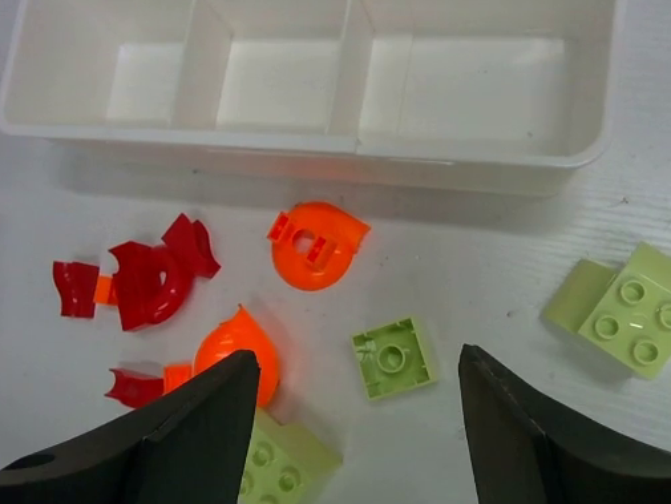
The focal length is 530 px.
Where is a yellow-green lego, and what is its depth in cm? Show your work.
Location: (637, 313)
Edges: (602, 347), (659, 251)
Size in the image = √((659 - 602)² + (347 - 251)²) = 112 px
Physical size ≈ 4.3 cm
Distance = focal length · physical size / size in the image = 530 · 4.3 / 112 = 20.3 cm
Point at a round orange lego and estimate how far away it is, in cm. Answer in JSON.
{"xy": [238, 334], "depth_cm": 26.4}
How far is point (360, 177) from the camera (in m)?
0.261
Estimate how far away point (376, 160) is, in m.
0.223
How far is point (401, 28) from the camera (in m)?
0.270
